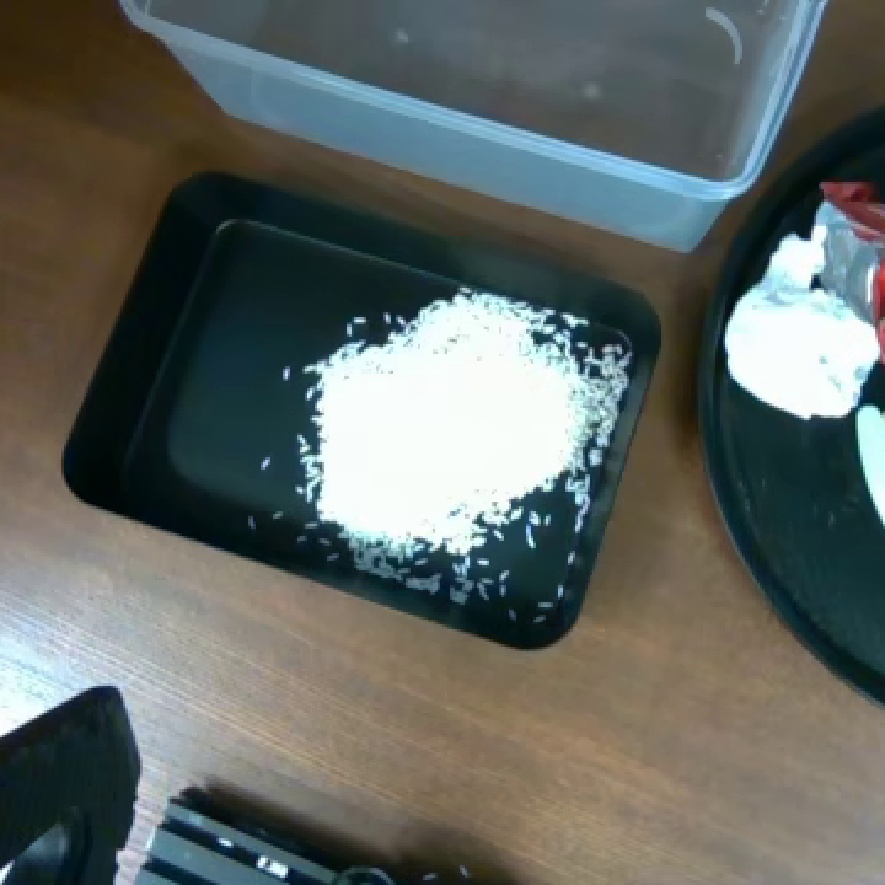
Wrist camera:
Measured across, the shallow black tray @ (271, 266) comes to 8 inches.
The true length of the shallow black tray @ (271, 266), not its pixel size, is 11 inches.
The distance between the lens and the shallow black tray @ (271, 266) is 18 inches.
